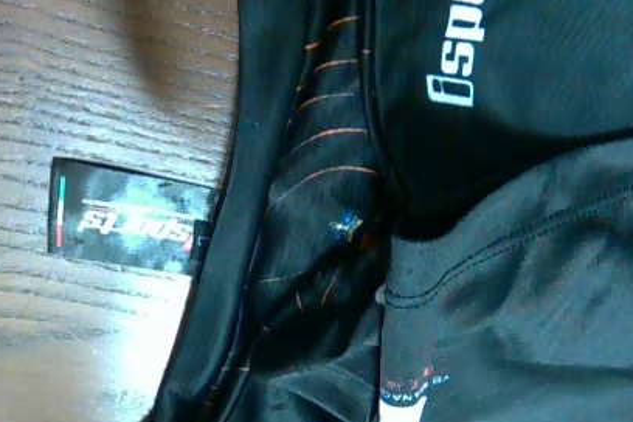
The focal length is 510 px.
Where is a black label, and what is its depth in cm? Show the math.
Position in the image: (132, 217)
Edge pixels: (49, 204), (196, 226)
Size in pixels = √((196 - 49)² + (226 - 204)²) = 149 px
True size ≈ 4.3 cm
Distance from the camera = focal length × true size / size in pixels = 510 × 4.3 / 149 = 14.7 cm
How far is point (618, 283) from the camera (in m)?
0.146
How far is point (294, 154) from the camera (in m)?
0.140
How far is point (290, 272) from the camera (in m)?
0.156
